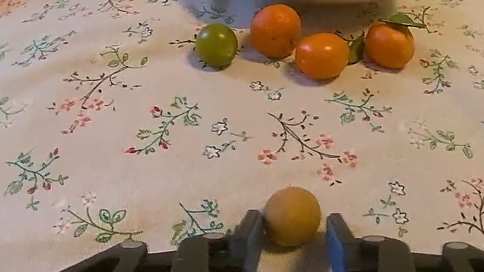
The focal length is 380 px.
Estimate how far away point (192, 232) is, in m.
0.163
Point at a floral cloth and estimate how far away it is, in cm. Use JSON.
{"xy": [84, 131], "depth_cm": 19.6}
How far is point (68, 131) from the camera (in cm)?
19.4
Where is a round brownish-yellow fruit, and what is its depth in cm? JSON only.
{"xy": [292, 213], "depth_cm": 15.3}
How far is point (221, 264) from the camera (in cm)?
10.4
